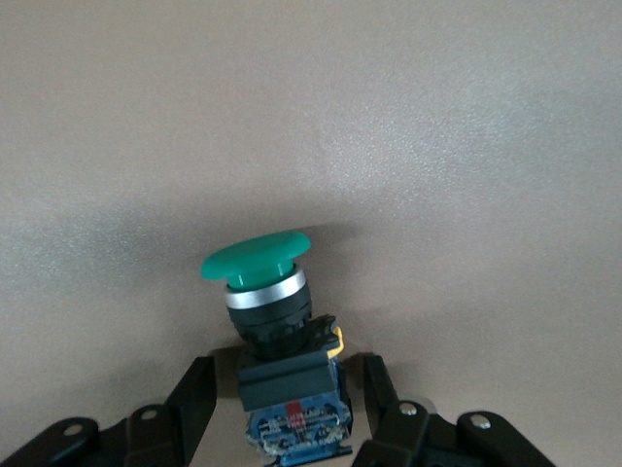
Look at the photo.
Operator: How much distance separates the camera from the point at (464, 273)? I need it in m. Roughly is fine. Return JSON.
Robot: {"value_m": 0.15}
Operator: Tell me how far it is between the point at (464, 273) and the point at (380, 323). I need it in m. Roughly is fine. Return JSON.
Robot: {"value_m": 0.04}
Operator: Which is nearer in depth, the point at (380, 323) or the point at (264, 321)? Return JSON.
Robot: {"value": "point at (264, 321)"}
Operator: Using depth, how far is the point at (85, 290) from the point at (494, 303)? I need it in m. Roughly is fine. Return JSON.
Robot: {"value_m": 0.17}
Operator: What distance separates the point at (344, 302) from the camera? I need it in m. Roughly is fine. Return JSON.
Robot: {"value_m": 0.16}
